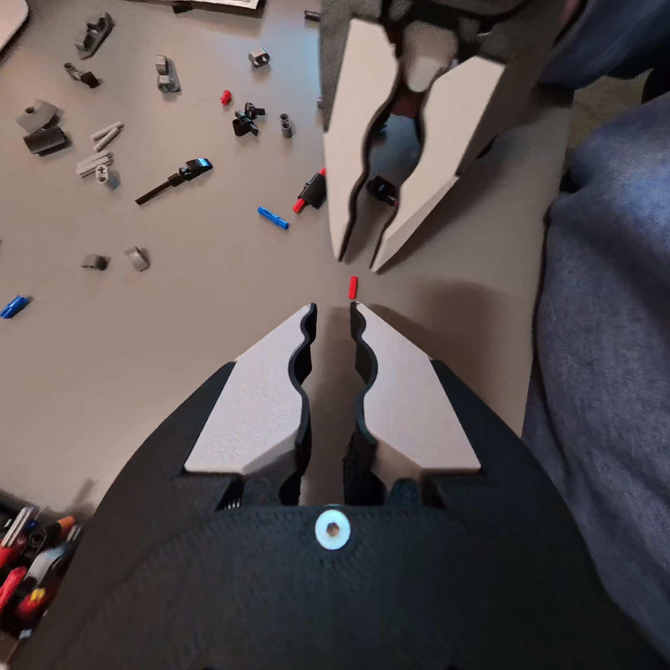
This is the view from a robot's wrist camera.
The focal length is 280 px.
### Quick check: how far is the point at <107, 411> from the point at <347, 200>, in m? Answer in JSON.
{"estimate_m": 0.182}

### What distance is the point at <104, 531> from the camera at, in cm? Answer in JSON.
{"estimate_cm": 5.2}

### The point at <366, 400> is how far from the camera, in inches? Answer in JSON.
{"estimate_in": 3.1}

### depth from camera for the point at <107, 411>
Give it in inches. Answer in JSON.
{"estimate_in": 6.4}

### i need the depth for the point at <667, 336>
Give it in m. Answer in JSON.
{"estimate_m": 0.121}

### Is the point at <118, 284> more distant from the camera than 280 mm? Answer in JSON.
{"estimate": false}

